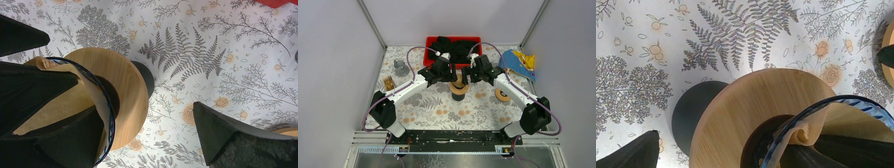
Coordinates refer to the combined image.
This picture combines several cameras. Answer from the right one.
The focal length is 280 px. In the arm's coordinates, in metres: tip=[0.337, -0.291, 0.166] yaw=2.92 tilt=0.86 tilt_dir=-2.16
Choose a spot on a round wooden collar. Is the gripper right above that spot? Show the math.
Round wooden collar: at (732, 144)
Going straight down, the gripper lands at: (710, 131)
Offset right in the picture ≈ 0.014 m
Offset up in the picture ≈ -0.009 m
Picture right, in the arm's axes = (cos(yaw), sin(yaw)) = (cos(2.92), sin(2.92)) = (-0.976, 0.220)
Picture up, in the arm's axes = (-sin(yaw), cos(yaw)) = (-0.220, -0.976)
Move = offset right * picture right + offset up * picture up = 0.014 * (-0.976, 0.220) + (-0.009) * (-0.220, -0.976) = (-0.012, 0.012) m
Goal = tip + move = (0.337, -0.291) + (-0.012, 0.012) = (0.325, -0.279) m
Distance to move = sqrt((-0.012)^2 + 0.012^2) = 0.017 m
Lined up (within 0.02 m)? 0.017 < 0.02, so yes
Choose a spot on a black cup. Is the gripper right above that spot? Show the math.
Black cup: at (693, 111)
Going straight down, the gripper lands at: (710, 131)
Offset right in the picture ≈ 0.025 m, after correcting for the viewing angle (in raw pixels, the point is left of the landing spot)
Offset up in the picture ≈ -0.004 m
Picture right, in the arm's axes = (cos(yaw), sin(yaw)) = (cos(2.92), sin(2.92)) = (-0.976, 0.220)
Picture up, in the arm's axes = (-sin(yaw), cos(yaw)) = (-0.220, -0.976)
Move = offset right * picture right + offset up * picture up = 0.025 * (-0.976, 0.220) + (-0.004) * (-0.220, -0.976) = (-0.024, 0.009) m
Goal = tip + move = (0.337, -0.291) + (-0.024, 0.009) = (0.313, -0.282) m
Distance to move = sqrt((-0.024)^2 + 0.009^2) = 0.026 m
Lined up (within 0.02 m)? 0.026 >= 0.02, so no
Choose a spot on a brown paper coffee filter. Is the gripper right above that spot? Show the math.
Brown paper coffee filter: at (801, 134)
Going straight down, the gripper lands at: (710, 131)
Offset right in the picture ≈ 0.022 m
Offset up in the picture ≈ 0.007 m
Picture right, in the arm's axes = (cos(yaw), sin(yaw)) = (cos(2.92), sin(2.92)) = (-0.976, 0.220)
Picture up, in the arm's axes = (-sin(yaw), cos(yaw)) = (-0.220, -0.976)
Move = offset right * picture right + offset up * picture up = 0.022 * (-0.976, 0.220) + 0.007 * (-0.220, -0.976) = (-0.023, -0.002) m
Goal = tip + move = (0.337, -0.291) + (-0.023, -0.002) = (0.314, -0.293) m
Distance to move = sqrt((-0.023)^2 + (-0.002)^2) = 0.023 m
Lined up (within 0.02 m)? 0.023 >= 0.02, so no
